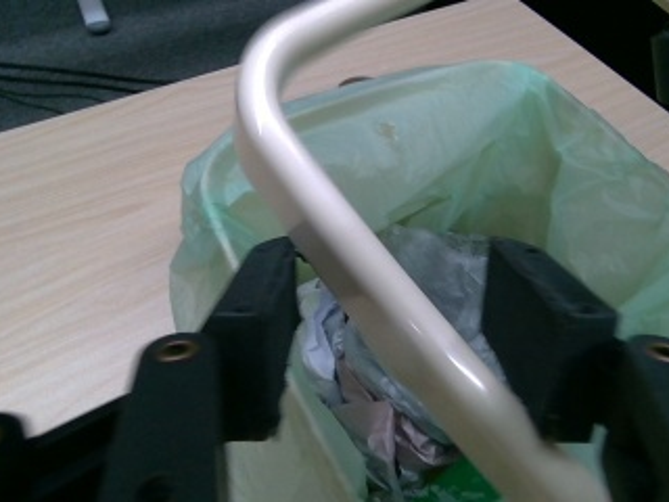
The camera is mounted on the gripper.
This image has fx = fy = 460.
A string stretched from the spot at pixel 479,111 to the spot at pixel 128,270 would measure 0.232 metres.
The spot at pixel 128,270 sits 0.296 metres from the camera.
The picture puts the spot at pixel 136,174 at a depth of 0.340 metres.
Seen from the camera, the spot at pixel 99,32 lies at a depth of 1.440 metres.
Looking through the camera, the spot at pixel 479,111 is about 0.190 metres away.
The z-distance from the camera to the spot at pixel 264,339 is 0.075 metres.
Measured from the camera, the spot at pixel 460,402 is 0.086 metres away.
